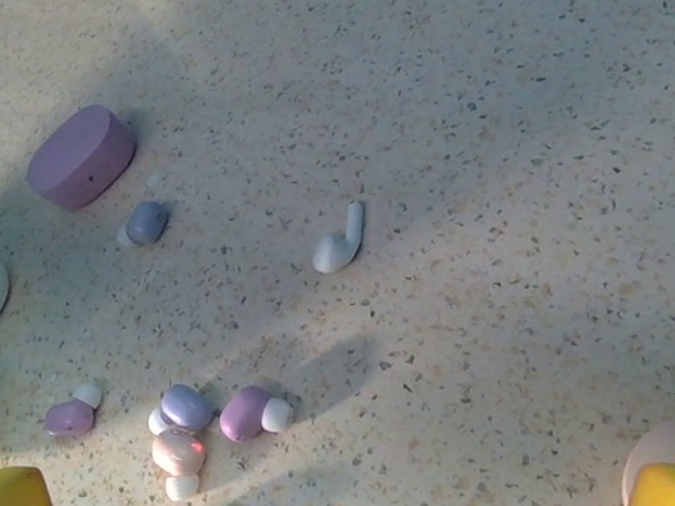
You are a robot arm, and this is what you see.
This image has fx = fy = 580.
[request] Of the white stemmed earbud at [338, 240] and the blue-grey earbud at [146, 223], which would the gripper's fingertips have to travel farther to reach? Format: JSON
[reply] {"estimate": "blue-grey earbud"}
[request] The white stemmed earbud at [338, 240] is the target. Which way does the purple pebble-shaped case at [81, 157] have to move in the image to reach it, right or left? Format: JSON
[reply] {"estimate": "right"}
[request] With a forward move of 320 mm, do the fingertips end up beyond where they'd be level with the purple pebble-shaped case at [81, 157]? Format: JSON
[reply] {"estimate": true}
